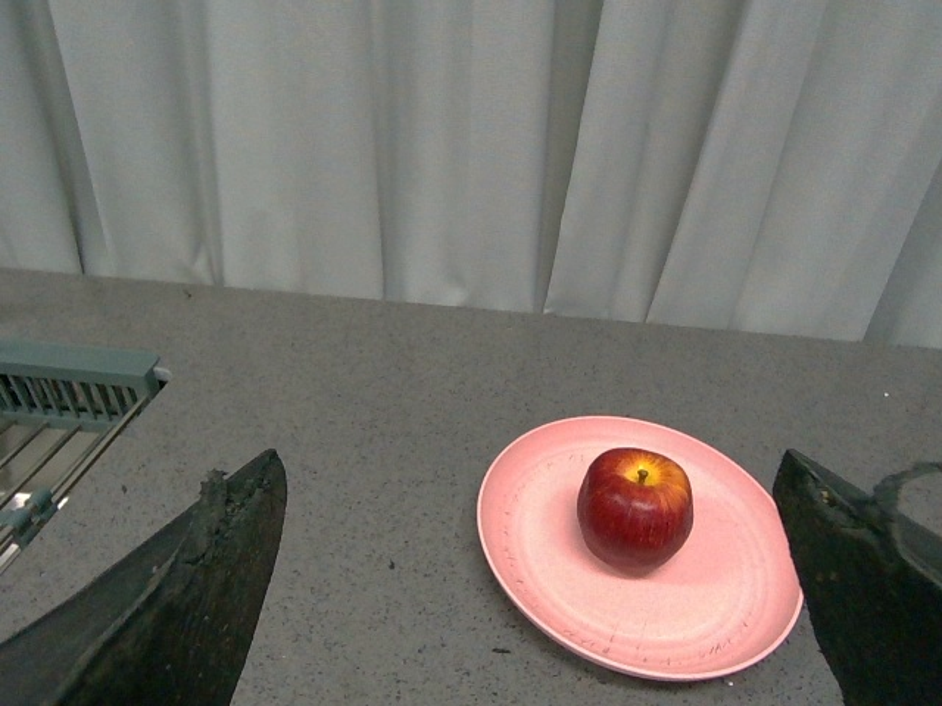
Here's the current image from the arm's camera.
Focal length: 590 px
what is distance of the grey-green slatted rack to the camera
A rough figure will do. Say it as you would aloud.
Sixty-one centimetres.
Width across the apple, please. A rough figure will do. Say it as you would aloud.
Seven centimetres.
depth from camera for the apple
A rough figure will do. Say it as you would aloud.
Thirty-seven centimetres.
